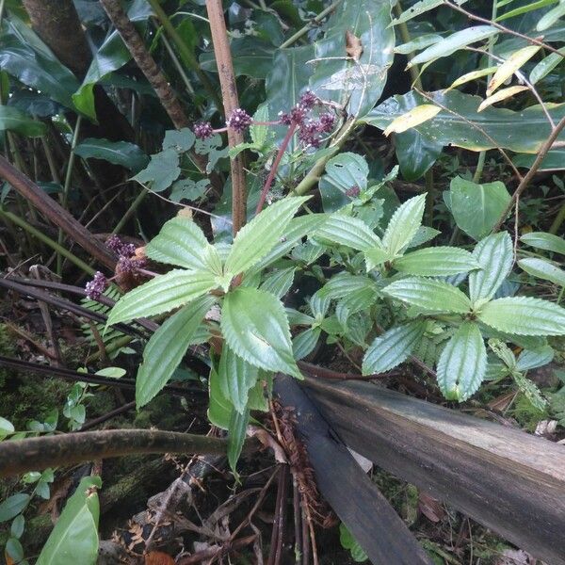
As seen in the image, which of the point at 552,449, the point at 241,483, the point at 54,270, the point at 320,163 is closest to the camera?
the point at 552,449

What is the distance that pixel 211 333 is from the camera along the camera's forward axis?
0.58m

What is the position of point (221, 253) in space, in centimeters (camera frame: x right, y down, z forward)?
(-8, -4, 58)

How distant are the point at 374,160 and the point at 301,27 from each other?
491 mm

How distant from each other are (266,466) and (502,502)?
1.63 ft

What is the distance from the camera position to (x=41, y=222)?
1358 millimetres

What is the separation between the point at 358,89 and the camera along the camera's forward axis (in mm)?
939

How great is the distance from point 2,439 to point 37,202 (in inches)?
15.2

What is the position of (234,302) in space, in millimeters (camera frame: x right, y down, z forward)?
(-46, 20, 437)

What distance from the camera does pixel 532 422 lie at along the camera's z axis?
88 centimetres

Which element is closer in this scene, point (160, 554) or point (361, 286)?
point (361, 286)

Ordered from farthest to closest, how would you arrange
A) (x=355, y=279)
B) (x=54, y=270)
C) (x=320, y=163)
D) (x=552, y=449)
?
(x=54, y=270)
(x=320, y=163)
(x=355, y=279)
(x=552, y=449)

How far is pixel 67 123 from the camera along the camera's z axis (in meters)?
1.52

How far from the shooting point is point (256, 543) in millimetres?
739

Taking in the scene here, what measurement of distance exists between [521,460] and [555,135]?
433 millimetres

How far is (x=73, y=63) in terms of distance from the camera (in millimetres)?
1269

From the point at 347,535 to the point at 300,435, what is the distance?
183 millimetres

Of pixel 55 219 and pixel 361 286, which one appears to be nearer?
pixel 361 286

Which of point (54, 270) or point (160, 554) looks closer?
point (160, 554)

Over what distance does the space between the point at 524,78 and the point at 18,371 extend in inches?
38.8

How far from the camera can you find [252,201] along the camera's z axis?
1000mm

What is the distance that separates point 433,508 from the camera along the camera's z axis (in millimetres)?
841

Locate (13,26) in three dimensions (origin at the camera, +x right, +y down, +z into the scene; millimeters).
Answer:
(-726, -690, 1223)
